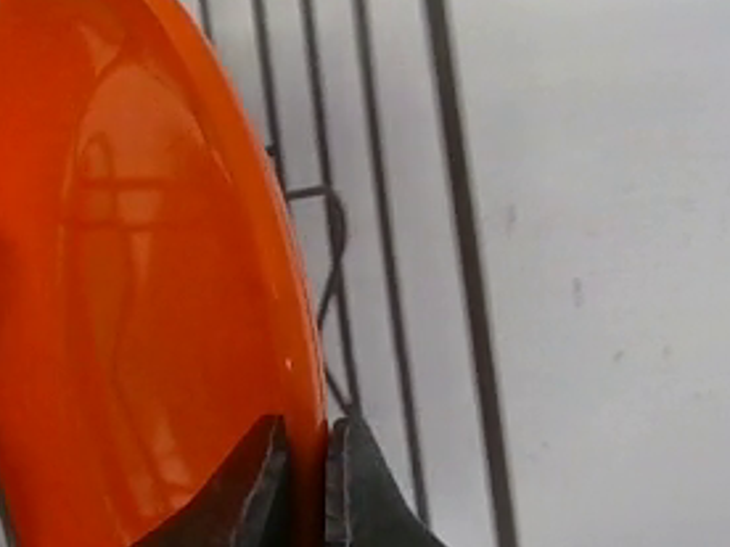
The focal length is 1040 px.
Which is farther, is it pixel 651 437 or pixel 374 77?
pixel 651 437

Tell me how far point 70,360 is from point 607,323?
0.686 ft

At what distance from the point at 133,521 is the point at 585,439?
0.202m

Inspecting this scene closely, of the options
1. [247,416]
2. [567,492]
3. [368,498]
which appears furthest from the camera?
[567,492]

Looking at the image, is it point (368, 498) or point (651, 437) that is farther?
point (651, 437)

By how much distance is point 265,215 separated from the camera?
0.450 ft

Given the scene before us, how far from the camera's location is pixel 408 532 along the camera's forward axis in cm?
9.7

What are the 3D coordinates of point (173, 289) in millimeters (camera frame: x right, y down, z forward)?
(-38, 3, 206)

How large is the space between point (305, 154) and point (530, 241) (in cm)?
8.5

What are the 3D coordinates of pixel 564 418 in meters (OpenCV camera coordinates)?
(0.071, 0.052, 0.368)

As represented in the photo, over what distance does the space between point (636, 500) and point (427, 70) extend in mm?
172

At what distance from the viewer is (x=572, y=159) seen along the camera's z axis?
36.9 cm

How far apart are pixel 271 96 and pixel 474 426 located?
13.1 cm

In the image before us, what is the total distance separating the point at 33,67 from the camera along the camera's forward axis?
0.704 feet

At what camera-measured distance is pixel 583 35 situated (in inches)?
14.58

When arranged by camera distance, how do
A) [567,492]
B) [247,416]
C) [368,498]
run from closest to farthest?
1. [368,498]
2. [247,416]
3. [567,492]

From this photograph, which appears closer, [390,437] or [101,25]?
[101,25]

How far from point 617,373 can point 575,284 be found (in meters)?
0.037

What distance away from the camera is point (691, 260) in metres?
0.385

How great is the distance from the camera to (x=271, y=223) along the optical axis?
5.38 inches

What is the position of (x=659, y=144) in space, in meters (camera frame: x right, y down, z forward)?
(0.107, -0.047, 0.380)

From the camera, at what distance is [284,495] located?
0.378 feet

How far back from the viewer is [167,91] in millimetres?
194
